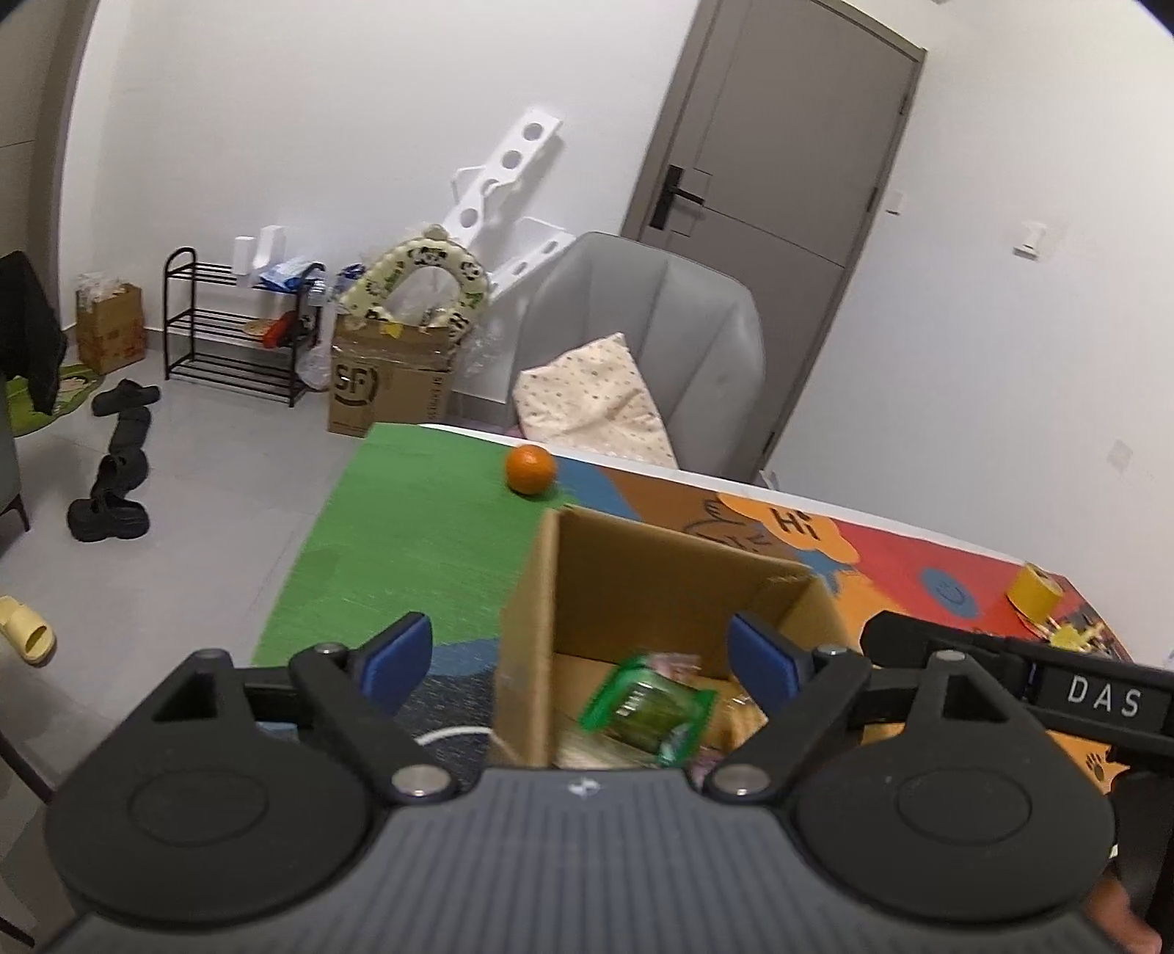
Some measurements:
(1) With a dark bar growing down from the image's top, would the grey armchair at [646, 331] stay uncovered longer than the yellow tape roll at [1035, 591]? Answer in JSON.
Solution: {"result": "no"}
(2) If the arm is centered on the orange fruit at [530, 470] and needs to be centered on the yellow tape roll at [1035, 591], does it move right or left in the camera view? Answer in JSON.
Solution: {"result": "right"}
